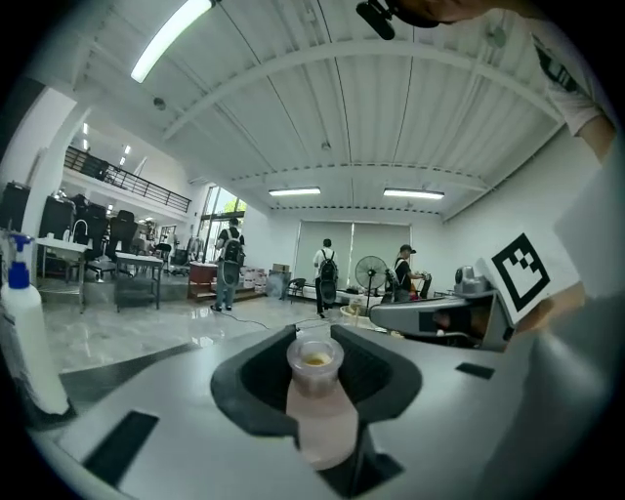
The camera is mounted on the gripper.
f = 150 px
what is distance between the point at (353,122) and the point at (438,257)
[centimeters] 433.4 centimeters
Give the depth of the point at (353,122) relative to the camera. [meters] 1.631 meters
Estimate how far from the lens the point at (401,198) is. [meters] 3.409 meters
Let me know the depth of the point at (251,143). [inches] 85.5 inches
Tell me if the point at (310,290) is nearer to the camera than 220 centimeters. no
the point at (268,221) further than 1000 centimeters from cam no
